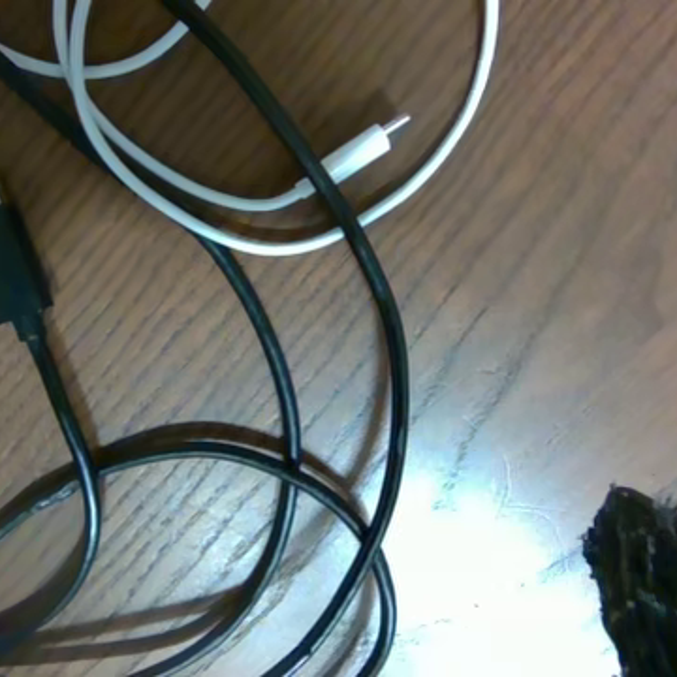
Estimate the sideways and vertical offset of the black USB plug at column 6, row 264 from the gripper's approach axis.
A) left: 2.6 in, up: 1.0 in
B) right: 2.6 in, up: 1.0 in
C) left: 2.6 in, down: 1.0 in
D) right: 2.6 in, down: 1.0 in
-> A
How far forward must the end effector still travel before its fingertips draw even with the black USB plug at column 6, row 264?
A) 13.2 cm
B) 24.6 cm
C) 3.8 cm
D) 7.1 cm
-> D
